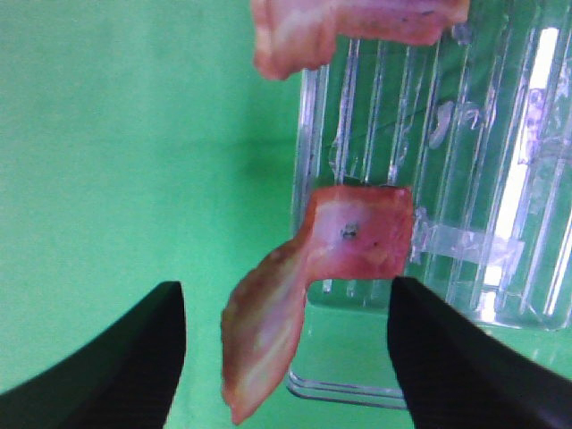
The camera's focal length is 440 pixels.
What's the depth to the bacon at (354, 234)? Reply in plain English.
Seen from the camera, the bacon at (354, 234) lies at a depth of 19.1 cm.

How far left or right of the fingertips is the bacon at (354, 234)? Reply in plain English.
The left-right offset of the bacon at (354, 234) with respect to the end effector is 3.1 cm right.

